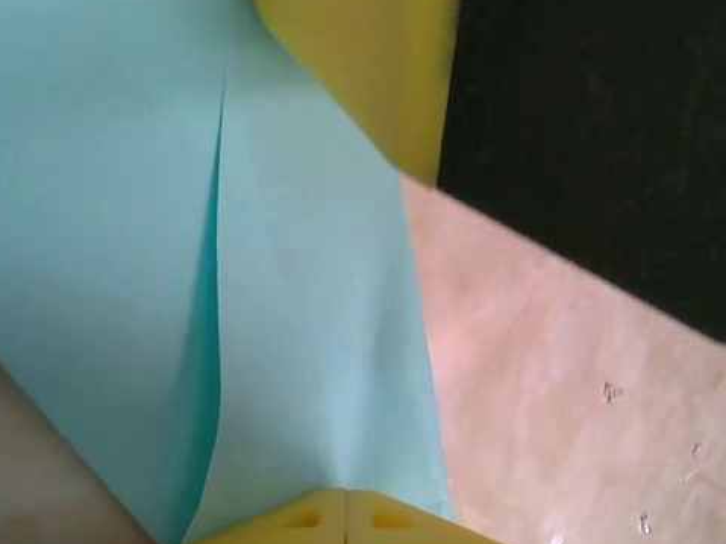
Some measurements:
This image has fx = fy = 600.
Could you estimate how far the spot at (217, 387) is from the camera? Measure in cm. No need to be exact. Roughly 8 centimeters from the viewpoint.
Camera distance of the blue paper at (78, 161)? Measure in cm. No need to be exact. Close to 6 centimeters.
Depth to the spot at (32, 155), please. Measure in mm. I'd say 60 millimeters.
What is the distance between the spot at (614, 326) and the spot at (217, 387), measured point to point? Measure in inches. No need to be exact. I'd say 5 inches.
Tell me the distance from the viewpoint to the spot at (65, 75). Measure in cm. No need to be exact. It's 6 centimeters away.
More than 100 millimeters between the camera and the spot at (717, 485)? Yep.
